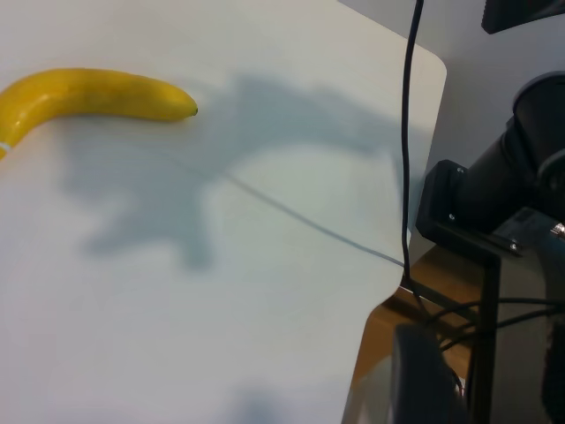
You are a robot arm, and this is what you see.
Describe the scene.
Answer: A pale tabletop fills most of the view, with a curved fruit near the upper left and soft shadows across the surface. Black equipment and cables are on the right, beyond the table's edge, with a brown surface below.
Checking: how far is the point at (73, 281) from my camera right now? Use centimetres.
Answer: 32.7 cm
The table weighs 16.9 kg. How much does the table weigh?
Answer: The table weighs 16.9 kg.
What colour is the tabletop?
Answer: White or pale grey
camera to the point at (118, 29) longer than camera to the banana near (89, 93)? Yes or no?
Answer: yes
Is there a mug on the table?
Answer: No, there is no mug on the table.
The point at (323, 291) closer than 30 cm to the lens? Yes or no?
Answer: no
